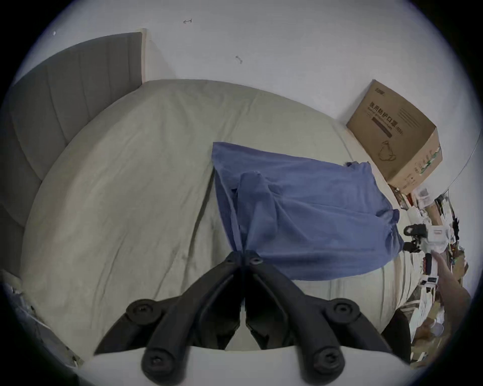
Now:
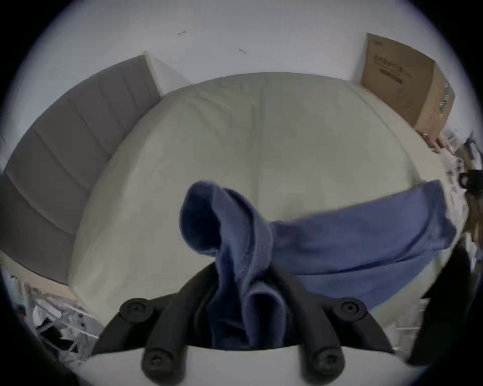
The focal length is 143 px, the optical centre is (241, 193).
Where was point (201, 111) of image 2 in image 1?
[165, 118]
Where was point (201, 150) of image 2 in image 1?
[144, 176]
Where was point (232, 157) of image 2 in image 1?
[171, 198]
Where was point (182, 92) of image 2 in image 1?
[161, 85]
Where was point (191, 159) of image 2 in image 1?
[131, 185]
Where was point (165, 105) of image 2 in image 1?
[139, 95]
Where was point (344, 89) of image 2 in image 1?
[328, 131]
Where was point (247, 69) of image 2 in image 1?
[237, 80]
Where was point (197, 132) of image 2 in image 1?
[148, 148]
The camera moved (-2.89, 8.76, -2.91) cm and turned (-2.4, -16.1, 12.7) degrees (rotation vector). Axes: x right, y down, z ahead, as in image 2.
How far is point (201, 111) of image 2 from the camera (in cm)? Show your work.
Match in image 1: (165, 118)
Lens distortion: too large to triangulate
Estimated depth ≈ 42.5 cm
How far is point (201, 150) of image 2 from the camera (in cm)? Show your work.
Match in image 1: (144, 176)
Lens distortion: too large to triangulate
Estimated depth ≈ 30.3 cm
